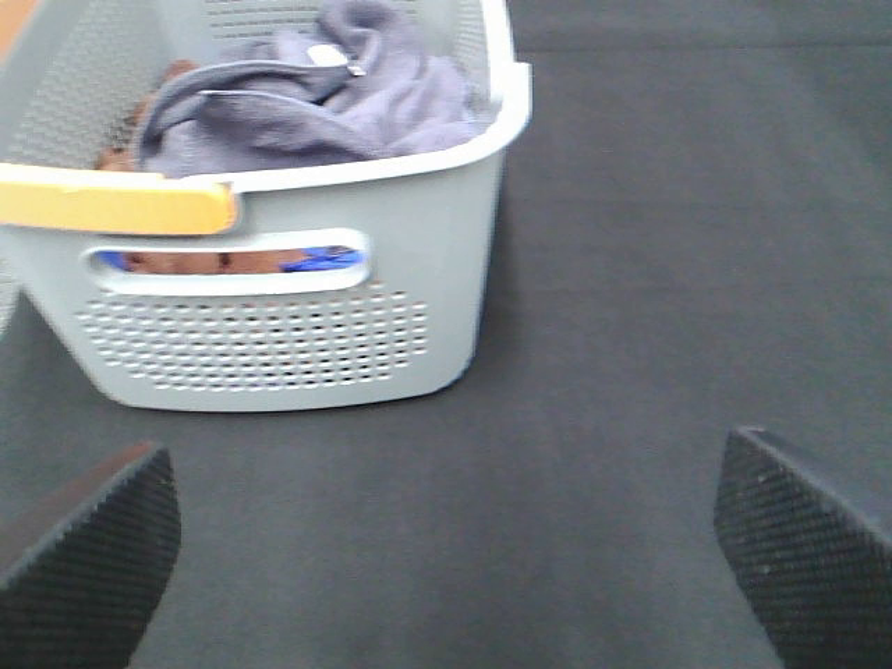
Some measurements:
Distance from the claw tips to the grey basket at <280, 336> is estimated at 24 cm.
